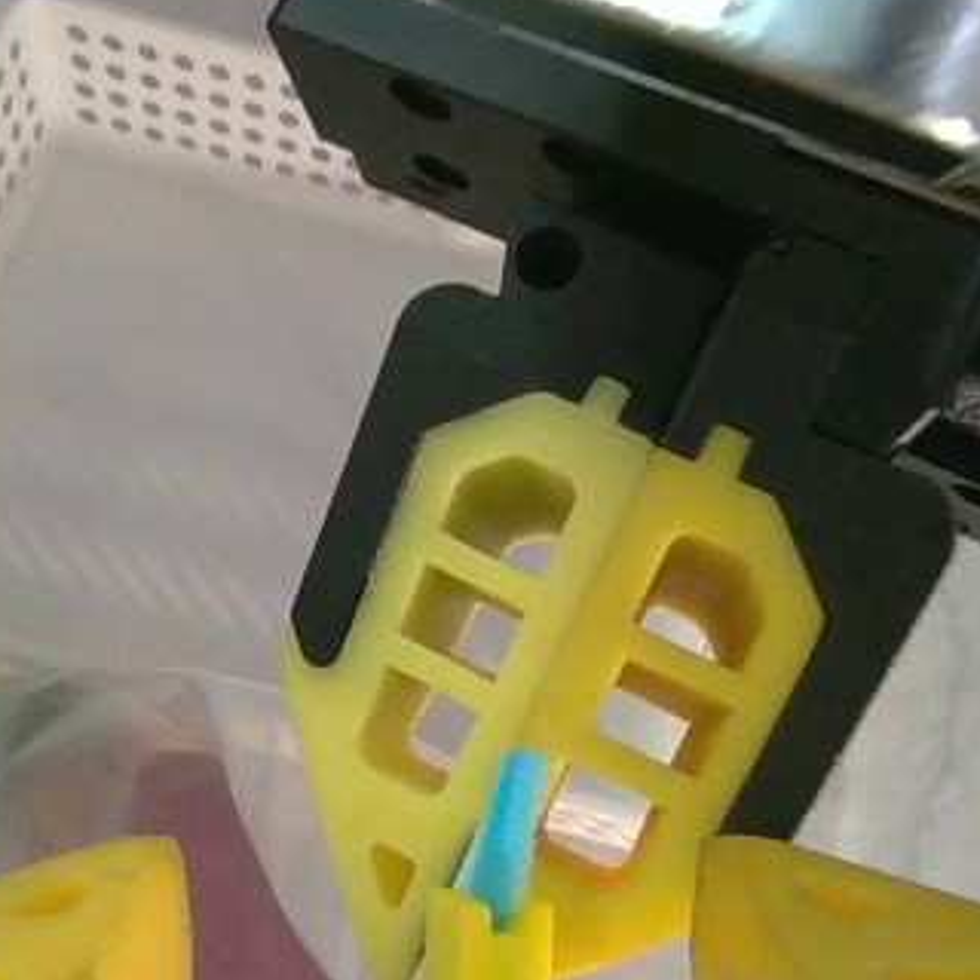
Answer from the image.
<question>Moving the light-blue zipper near column 516, row 840 toward the white lattice basket near column 84, row 372: up or down, as seen in the picture?</question>
<answer>up</answer>
<question>The light-blue zipper near column 516, row 840 is the target. Does the white lattice basket near column 84, row 372 need to go farther from the camera or closer to it to reach it? Answer with one word.</question>
<answer>closer</answer>
<question>To get to the light-blue zipper near column 516, row 840, must the white lattice basket near column 84, row 372 move right or left in the picture?</question>
<answer>right</answer>
